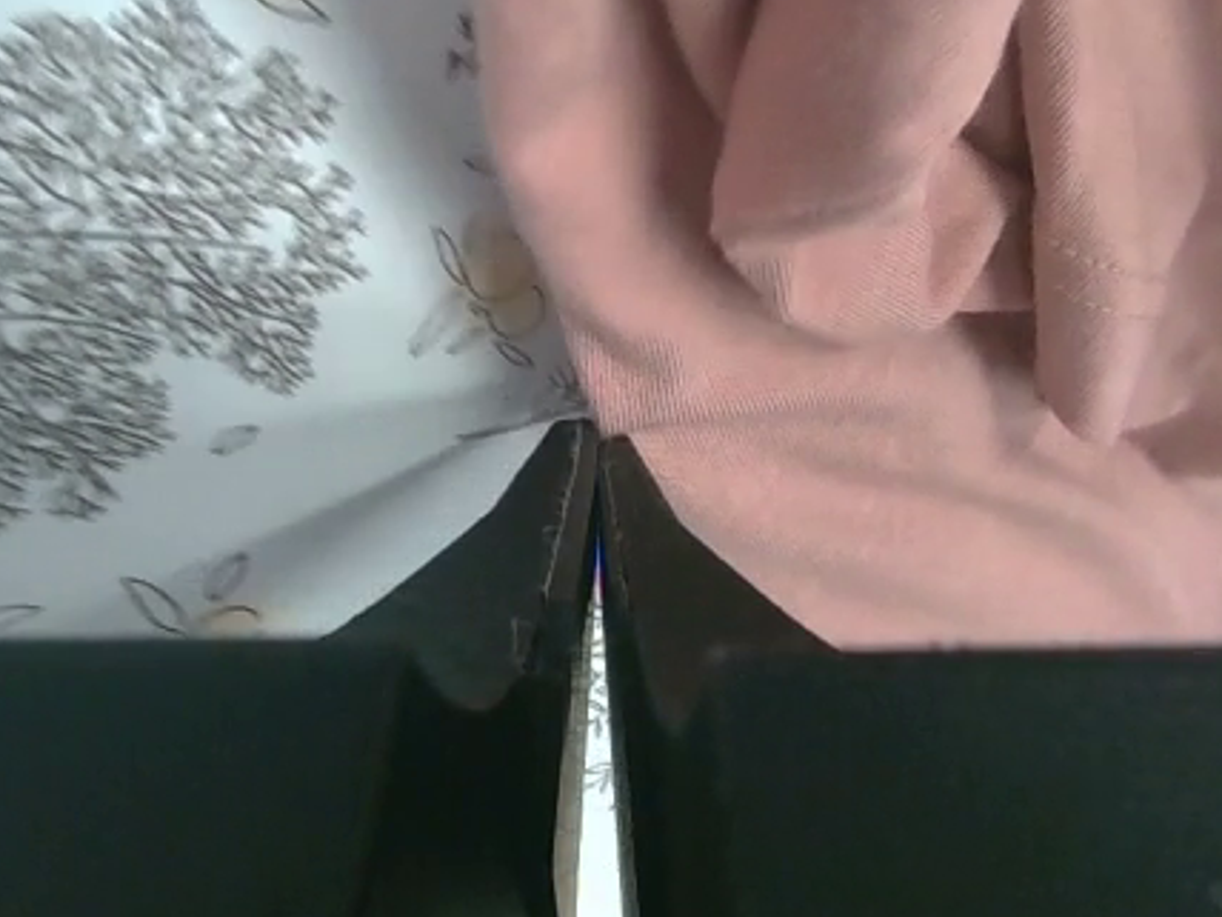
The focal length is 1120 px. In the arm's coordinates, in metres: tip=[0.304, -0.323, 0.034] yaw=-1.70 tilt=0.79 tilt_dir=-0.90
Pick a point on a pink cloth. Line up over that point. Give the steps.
Pink cloth: pixel (1006, 21)
Where the gripper would land: (524, 412)
Error right in the image: about 0.023 m
Error up in the image: about 0.057 m
Image right, in the arm's axes = (cos(yaw), sin(yaw)) = (cos(-1.70), sin(-1.70)) = (-0.129, -0.992)
Image up, in the arm's axes = (-sin(yaw), cos(yaw)) = (0.992, -0.129)
Move = error right * image right + error up * image up = 0.023 * (-0.129, -0.992) + 0.057 * (0.992, -0.129) = (0.054, -0.030) m
Target = tip + move = (0.304, -0.323) + (0.054, -0.030) = (0.358, -0.353) m
Length of the move = sqrt(0.054^2 + (-0.030)^2) = 0.062 m
Lined up before moving (within 0.02 m)? 0.062 >= 0.02, so no
